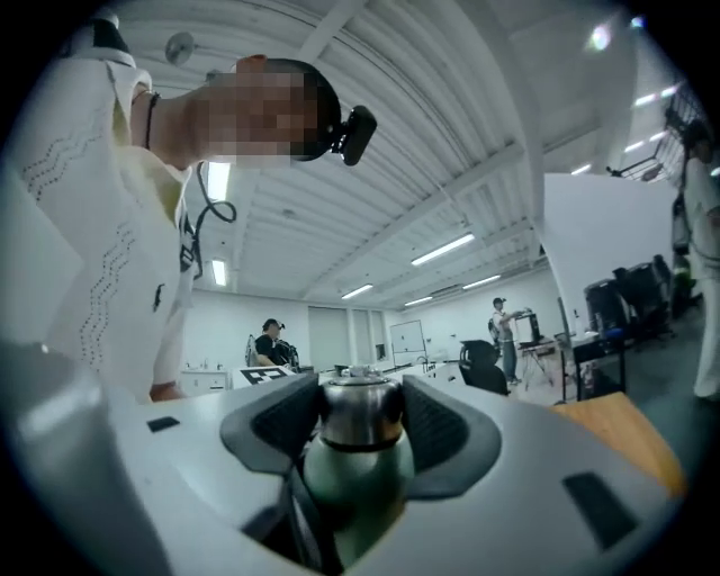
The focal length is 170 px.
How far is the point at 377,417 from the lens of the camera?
73 millimetres

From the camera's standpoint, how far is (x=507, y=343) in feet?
7.982

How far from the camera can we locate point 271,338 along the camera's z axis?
81.29 inches

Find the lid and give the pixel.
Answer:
(358,408)

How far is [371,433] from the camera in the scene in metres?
0.070

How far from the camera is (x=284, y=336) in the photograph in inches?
156.77

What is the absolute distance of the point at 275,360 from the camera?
195.3 cm
